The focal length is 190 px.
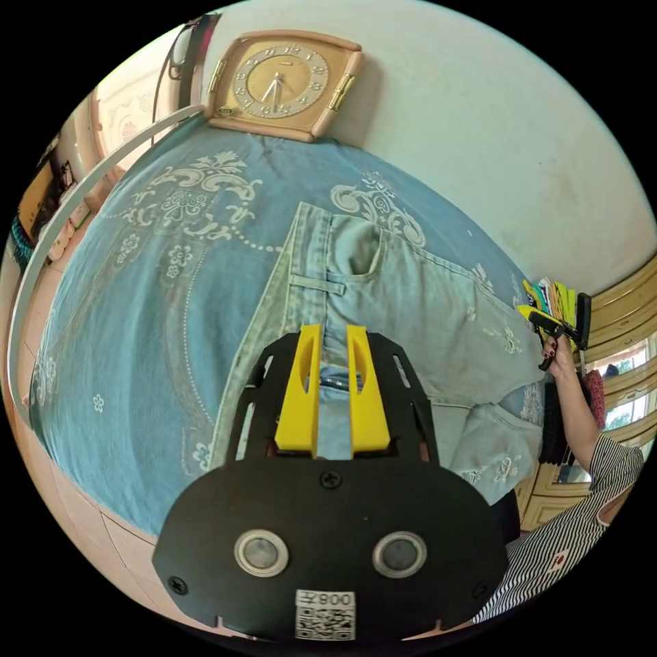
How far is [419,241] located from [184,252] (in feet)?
2.462

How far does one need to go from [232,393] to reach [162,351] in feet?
0.551

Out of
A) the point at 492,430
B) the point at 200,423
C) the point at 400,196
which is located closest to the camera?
the point at 200,423

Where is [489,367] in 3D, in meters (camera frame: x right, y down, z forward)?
(0.588, 0.120, 0.563)

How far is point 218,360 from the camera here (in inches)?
12.84

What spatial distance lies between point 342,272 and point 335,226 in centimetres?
15.2

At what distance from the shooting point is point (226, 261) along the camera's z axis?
382 mm

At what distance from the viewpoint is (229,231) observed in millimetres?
402

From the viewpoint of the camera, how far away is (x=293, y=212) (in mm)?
479

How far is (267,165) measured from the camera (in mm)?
504

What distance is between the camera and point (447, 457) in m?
0.374

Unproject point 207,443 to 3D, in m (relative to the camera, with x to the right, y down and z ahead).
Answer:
(-0.226, 0.199, 0.276)

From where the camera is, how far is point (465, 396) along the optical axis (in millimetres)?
450

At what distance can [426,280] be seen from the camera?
0.547 metres

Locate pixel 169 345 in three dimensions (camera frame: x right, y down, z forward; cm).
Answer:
(-31.4, 2.2, 29.7)

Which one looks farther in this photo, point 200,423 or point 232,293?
point 232,293

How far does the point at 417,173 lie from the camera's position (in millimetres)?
815

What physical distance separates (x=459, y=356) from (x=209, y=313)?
67.2 cm

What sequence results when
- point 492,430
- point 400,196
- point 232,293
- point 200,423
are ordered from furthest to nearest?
point 400,196, point 492,430, point 232,293, point 200,423

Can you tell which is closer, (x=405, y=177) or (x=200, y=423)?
(x=200, y=423)

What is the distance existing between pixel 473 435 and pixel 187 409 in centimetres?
74.0

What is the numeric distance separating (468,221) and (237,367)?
144.5 cm
